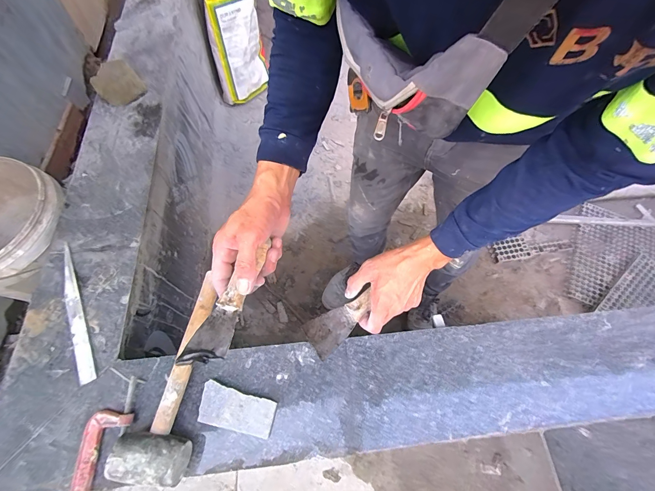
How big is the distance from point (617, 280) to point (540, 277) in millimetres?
296

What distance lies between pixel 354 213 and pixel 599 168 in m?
0.521

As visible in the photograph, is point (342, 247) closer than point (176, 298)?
No

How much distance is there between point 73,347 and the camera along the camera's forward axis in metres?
0.528

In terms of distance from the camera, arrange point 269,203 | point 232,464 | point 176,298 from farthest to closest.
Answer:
point 176,298
point 232,464
point 269,203

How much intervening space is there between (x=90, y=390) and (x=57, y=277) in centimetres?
24.4

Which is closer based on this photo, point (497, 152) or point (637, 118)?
point (637, 118)

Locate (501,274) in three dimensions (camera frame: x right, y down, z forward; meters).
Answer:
(0.743, 0.124, 1.277)

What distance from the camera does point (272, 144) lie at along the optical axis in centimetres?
37.2

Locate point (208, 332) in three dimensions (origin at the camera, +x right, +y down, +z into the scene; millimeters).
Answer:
(-135, 99, 341)

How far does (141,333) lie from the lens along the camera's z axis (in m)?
0.686

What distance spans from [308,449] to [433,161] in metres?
0.540

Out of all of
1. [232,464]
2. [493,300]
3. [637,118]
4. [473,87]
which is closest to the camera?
[473,87]

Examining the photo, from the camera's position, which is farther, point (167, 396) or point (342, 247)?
point (342, 247)

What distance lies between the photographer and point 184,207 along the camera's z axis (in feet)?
3.251

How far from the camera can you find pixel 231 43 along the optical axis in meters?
1.391

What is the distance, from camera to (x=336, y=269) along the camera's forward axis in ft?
4.093

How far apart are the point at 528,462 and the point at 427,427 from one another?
638 millimetres

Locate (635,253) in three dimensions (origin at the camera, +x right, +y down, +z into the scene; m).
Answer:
(1.366, 0.036, 1.330)

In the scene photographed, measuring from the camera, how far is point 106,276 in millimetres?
592

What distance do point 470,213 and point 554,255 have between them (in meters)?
1.245

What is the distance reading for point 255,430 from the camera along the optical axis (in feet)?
1.534

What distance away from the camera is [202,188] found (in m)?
1.207
